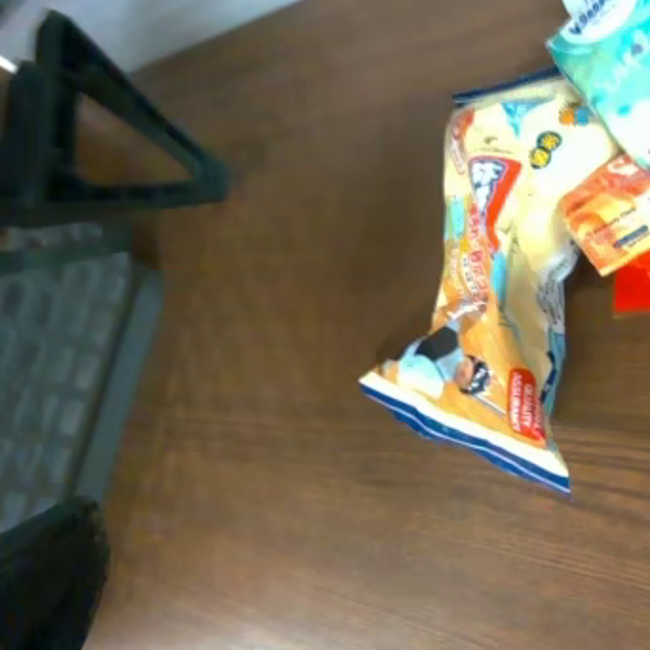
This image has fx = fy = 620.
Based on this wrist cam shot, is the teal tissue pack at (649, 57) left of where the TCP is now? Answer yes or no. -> No.
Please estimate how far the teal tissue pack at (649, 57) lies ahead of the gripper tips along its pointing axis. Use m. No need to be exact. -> Around 0.20m forward.
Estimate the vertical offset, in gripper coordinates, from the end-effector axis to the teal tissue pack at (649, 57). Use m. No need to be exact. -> Move the gripper 0.06m up.
